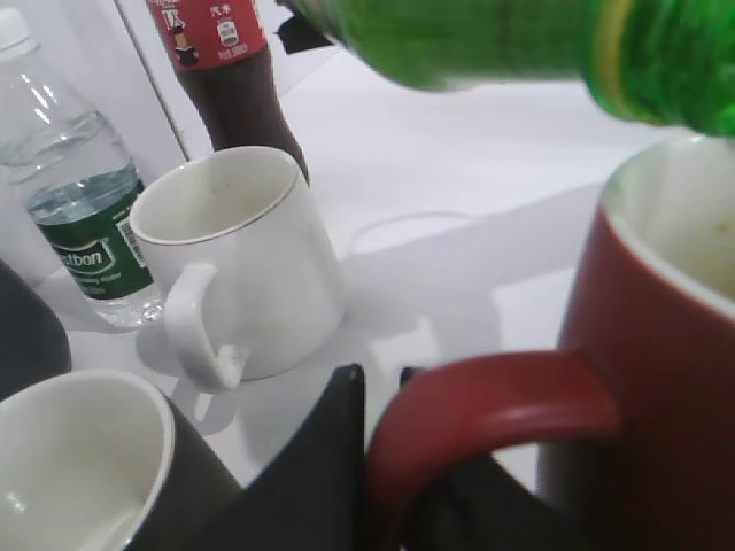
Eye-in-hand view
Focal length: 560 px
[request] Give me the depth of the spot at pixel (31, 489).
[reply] Roughly 7.4 inches
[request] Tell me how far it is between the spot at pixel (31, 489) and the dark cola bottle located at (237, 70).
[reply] Roughly 9.8 inches
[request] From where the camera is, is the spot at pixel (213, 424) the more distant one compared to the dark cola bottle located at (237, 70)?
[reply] No
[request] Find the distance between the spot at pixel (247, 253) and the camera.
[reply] Roughly 9.6 inches
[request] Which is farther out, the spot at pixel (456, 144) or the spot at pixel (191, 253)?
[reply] The spot at pixel (456, 144)
